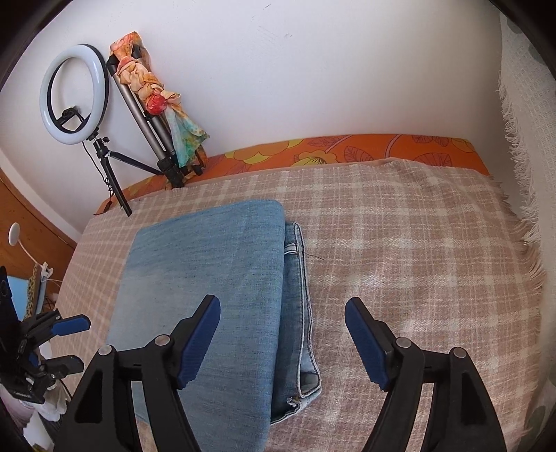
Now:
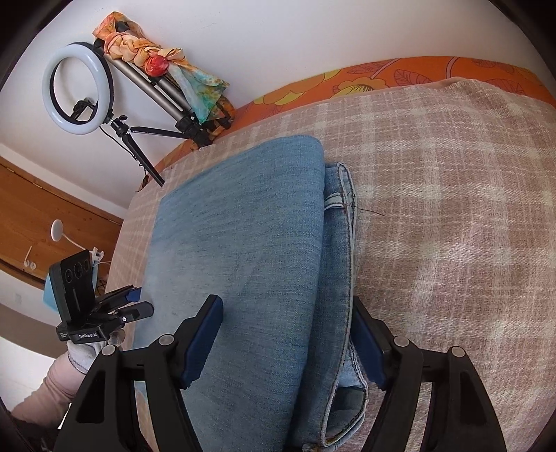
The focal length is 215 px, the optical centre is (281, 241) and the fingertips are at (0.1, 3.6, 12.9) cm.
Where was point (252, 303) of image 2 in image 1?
[237, 311]
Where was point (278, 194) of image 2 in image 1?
[254, 241]
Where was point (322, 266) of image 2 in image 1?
[283, 289]
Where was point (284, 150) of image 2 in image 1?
[258, 210]
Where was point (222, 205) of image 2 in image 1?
[209, 244]
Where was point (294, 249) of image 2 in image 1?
[266, 277]
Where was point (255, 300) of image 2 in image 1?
[239, 309]
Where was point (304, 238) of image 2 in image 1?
[273, 271]
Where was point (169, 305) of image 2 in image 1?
[154, 320]
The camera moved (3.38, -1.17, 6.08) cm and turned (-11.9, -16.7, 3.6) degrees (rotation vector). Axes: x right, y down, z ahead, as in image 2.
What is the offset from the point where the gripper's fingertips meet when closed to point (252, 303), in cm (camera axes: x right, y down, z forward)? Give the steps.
In image 1: (237, 311)
Lens distortion: small
Without the rotation = (237, 311) rotated by (11.9, 16.7, -3.6) degrees = (304, 264)
Parallax in x = 304 - 252 = 52 px
Pixels from centre = 304 - 281 = 23 px
Depth = (focal length × move right - pixels from centre × move ahead) / parallax = (215 × 3.38 - 23 × 6.08) / 52 = (726.7 - 139.84) / 52 = 586.86 / 52 = 11.3 cm
Right of the camera = (x - centre x) × depth / focal length = (252 - 281) × 11.3 / 215 = -1.5 cm
Down from the camera = (y - centre y) × depth / focal length = (303 - 241) × 11.3 / 215 = 3.3 cm
Offset = (right, down, depth) - fingertips = (-1.5, 3.3, 11.3) - (0.1, 3.6, 12.9) = (-1.6, -0.3, -1.6) cm
Would closing now pinch that exact spot? yes
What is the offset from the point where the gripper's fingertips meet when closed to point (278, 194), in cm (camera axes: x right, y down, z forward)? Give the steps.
In image 1: (254, 241)
Lens distortion: small
Without the rotation = (254, 241) rotated by (11.9, 16.7, -3.6) degrees = (316, 195)
Parallax in x = 316 - 278 = 38 px
Pixels from centre = 316 - 281 = 35 px
Depth = (focal length × move right - pixels from centre × move ahead) / parallax = (215 × 3.38 - 35 × 6.08) / 38 = (726.7 - 212.8) / 38 = 513.9 / 38 = 13.5 cm
Right of the camera = (x - centre x) × depth / focal length = (278 - 281) × 13.5 / 215 = -0.2 cm
Down from the camera = (y - centre y) × depth / focal length = (194 - 241) × 13.5 / 215 = -3.0 cm
Offset = (right, down, depth) - fingertips = (-0.2, -3.0, 13.5) - (0.1, 3.6, 12.9) = (-0.3, -6.6, 0.6) cm
Would closing now pinch that exact spot? no
